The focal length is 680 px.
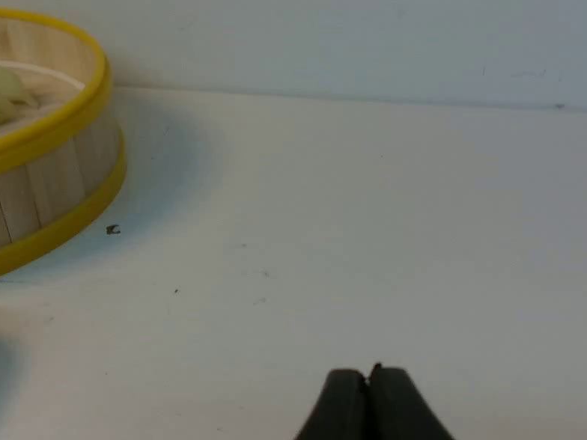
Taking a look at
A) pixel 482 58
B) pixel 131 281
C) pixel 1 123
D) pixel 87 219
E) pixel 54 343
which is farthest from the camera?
pixel 482 58

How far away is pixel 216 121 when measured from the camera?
54.8 cm

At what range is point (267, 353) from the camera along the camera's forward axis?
33.5 centimetres

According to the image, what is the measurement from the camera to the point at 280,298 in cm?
36.9

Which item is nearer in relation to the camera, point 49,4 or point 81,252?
point 81,252

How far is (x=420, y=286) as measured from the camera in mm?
377

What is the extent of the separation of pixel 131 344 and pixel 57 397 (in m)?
0.042

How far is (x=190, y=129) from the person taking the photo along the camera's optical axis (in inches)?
21.18

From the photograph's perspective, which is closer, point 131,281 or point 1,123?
point 131,281

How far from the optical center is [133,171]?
19.00 inches

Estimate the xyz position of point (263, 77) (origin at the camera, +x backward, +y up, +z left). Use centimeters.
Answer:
(-58.0, 12.0, 2.4)

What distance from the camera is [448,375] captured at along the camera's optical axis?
32.1cm

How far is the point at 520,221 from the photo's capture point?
430 millimetres

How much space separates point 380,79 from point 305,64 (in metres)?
0.064

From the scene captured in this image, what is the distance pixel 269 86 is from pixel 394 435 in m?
0.516

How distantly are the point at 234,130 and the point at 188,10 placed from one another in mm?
105

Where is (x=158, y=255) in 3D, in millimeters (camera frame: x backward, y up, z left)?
(-403, -21, 78)

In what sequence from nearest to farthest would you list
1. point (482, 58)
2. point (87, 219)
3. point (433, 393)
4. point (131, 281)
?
point (433, 393) < point (131, 281) < point (87, 219) < point (482, 58)

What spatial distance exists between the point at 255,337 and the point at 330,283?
0.189ft

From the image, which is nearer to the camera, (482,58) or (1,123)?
(1,123)

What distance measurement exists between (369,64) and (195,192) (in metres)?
0.197

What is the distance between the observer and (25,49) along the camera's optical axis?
53.8 cm

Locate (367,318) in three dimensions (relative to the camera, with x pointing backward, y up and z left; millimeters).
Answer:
(-356, -52, -39)
